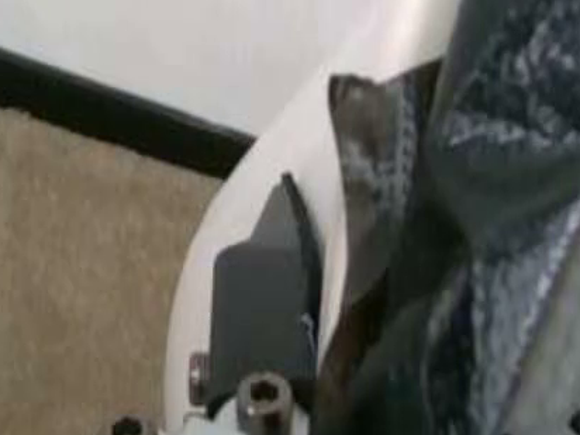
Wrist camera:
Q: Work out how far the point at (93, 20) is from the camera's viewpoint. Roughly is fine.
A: It's about 61 cm away.
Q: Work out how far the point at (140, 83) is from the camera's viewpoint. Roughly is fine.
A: It's about 66 cm away.
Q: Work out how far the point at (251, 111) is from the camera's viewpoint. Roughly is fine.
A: It's about 68 cm away.
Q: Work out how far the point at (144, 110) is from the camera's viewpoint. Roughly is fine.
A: It's about 67 cm away.
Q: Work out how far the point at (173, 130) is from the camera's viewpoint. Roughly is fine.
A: It's about 69 cm away.
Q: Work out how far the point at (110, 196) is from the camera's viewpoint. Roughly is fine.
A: It's about 66 cm away.
